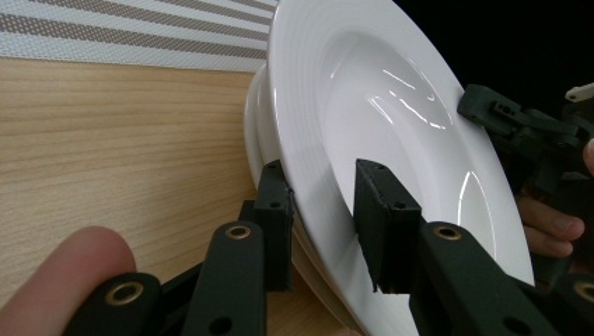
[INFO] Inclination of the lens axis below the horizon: 40°
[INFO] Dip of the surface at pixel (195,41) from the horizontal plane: 0°
